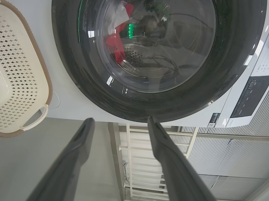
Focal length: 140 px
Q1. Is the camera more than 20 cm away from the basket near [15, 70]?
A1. Yes

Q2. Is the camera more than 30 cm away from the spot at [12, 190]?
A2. Yes

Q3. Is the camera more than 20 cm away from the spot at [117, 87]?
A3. Yes

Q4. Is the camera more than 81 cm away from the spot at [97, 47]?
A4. No

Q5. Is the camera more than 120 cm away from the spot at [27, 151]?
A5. No

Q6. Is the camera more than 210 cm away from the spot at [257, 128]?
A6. No

